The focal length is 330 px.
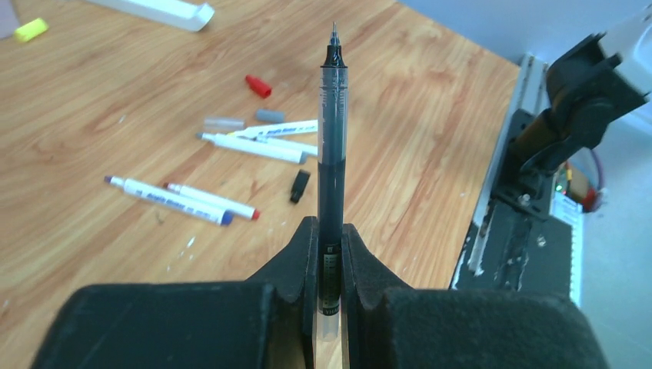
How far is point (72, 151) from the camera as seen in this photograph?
290 millimetres

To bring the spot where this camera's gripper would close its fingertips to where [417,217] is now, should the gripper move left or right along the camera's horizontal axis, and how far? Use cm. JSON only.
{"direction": "right", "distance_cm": 9.0}

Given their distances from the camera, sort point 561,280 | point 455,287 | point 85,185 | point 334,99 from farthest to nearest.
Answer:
point 561,280
point 455,287
point 85,185
point 334,99

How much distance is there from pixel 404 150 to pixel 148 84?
295mm

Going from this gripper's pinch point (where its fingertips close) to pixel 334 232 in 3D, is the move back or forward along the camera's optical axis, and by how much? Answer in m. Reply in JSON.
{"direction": "back", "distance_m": 0.031}

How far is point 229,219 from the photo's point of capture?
0.28m

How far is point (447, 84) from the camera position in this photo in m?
0.50

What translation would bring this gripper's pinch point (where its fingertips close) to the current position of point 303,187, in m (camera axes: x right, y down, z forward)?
(-0.027, -0.019, 0.168)

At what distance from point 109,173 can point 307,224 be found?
0.792 ft

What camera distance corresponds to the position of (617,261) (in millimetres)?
379

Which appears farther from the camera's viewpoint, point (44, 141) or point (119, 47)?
point (119, 47)

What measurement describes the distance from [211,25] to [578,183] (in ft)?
1.76

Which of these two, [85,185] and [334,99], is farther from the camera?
[85,185]

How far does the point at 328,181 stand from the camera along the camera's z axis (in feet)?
0.37

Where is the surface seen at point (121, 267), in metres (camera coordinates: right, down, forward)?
(-0.159, 0.060, 0.248)

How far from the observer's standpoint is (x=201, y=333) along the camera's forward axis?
31 millimetres

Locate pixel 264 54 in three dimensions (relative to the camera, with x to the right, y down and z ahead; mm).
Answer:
(-89, -175, 434)

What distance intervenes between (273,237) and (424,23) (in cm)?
50.8

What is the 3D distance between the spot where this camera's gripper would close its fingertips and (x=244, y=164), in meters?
0.20

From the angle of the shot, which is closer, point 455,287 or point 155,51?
point 455,287

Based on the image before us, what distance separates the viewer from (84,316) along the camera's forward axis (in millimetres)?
32

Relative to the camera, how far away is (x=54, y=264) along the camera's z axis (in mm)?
238

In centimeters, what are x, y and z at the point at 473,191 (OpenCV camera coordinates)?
(16.5, 0.5, 38.7)

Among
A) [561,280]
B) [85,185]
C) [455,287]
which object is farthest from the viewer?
[561,280]

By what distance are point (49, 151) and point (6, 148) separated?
0.03 meters

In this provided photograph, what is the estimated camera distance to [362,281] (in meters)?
0.08

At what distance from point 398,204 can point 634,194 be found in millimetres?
375
